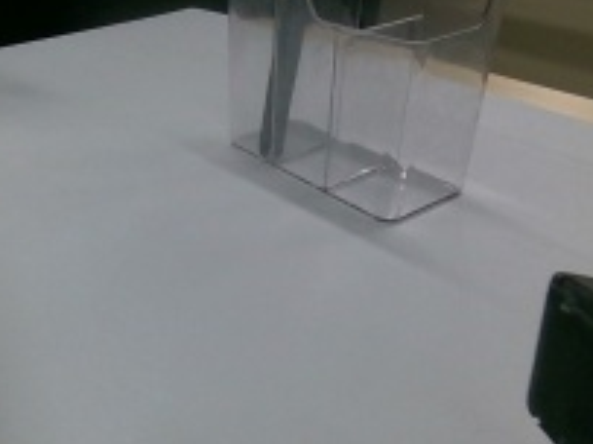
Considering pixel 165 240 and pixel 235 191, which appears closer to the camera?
pixel 165 240

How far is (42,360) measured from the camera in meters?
0.217

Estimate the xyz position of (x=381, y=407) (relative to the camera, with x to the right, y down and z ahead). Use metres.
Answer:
(0.027, 0.060, 0.210)

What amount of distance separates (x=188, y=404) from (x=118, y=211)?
0.450 feet

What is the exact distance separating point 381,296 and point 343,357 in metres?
0.041

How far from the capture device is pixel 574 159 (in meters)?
0.377

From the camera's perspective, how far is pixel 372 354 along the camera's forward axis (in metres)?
0.232

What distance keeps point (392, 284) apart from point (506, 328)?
0.045 m

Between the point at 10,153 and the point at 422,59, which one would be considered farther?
the point at 10,153

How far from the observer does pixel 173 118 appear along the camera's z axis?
16.54 inches

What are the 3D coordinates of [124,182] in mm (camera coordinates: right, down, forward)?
(-95, -22, 340)

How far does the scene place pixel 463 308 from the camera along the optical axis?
25.8 centimetres

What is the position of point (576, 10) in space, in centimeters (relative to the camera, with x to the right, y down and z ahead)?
(59.1, -45.5, 152.6)

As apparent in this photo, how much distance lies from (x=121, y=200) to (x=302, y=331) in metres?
0.135

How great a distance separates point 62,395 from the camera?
203 millimetres

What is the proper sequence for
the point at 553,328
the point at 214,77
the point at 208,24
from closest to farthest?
the point at 553,328
the point at 214,77
the point at 208,24

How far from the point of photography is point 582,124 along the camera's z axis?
42.1 cm

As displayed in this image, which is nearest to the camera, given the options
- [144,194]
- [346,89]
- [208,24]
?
[346,89]

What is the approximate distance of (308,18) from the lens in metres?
0.303

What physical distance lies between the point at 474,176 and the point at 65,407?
0.245 metres

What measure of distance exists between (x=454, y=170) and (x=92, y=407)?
0.685 ft

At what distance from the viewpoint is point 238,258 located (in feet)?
0.922

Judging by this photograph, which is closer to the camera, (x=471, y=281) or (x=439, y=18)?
(x=471, y=281)
